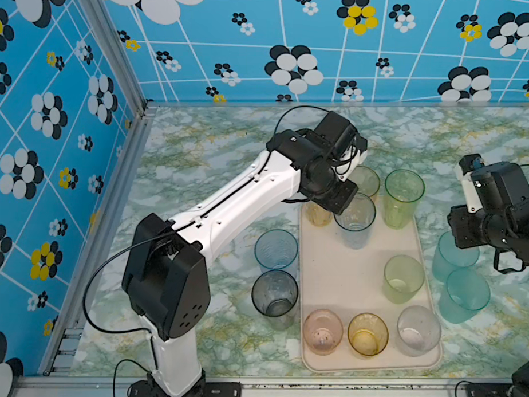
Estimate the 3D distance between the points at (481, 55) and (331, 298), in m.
0.745
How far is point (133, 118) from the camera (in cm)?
126.4
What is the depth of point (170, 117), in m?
1.204
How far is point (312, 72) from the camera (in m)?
1.191
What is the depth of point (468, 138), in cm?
115.2
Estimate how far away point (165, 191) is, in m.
1.051
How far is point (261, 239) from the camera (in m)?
0.814
